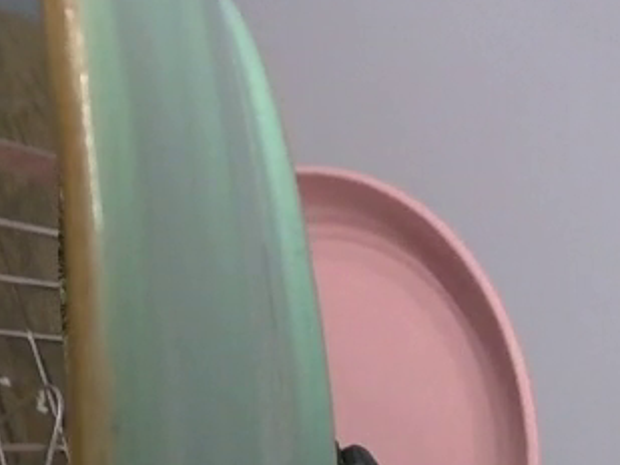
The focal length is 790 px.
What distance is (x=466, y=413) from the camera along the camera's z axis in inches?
9.77

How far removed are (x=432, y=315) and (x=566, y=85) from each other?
24.9 cm

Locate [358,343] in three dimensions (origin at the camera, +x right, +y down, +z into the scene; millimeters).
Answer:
(17, 40, 283)

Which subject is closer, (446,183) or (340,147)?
(446,183)

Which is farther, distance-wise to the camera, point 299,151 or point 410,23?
point 299,151

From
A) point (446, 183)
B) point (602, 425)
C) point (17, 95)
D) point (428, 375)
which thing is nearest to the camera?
point (428, 375)

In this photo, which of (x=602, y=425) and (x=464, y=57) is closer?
(x=602, y=425)

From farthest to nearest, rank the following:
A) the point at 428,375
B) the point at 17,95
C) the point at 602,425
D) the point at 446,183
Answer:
the point at 17,95
the point at 446,183
the point at 602,425
the point at 428,375

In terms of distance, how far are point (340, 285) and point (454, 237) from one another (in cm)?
5.8

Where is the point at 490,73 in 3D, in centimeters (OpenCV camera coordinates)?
(11.1, -9.9, 49.4)

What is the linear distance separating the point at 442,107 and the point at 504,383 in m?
0.310

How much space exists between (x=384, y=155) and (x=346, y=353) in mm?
277

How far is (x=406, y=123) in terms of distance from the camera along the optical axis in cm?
53.2

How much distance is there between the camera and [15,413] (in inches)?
13.84

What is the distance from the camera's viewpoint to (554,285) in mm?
453

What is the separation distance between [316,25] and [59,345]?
32.3cm

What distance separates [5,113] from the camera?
52.2 cm

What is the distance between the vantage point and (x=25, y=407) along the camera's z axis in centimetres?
35.7

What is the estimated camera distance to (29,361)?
0.381 m

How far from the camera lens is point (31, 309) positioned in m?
0.408

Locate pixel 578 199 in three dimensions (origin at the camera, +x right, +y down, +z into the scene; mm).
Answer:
(149, -19, 450)

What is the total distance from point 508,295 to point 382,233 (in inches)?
8.37

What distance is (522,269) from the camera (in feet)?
1.532
